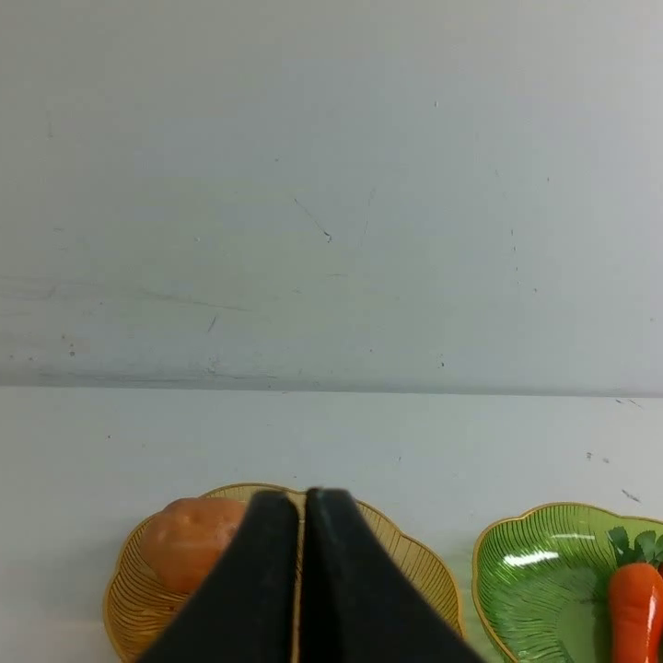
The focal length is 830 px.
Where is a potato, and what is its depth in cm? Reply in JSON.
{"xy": [189, 543], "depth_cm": 57.8}
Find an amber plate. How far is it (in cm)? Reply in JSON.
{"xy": [421, 563], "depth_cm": 61.5}
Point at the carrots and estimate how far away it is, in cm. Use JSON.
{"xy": [636, 607], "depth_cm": 61.5}
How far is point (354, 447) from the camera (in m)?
0.82
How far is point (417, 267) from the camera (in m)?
0.88
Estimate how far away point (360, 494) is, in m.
0.75
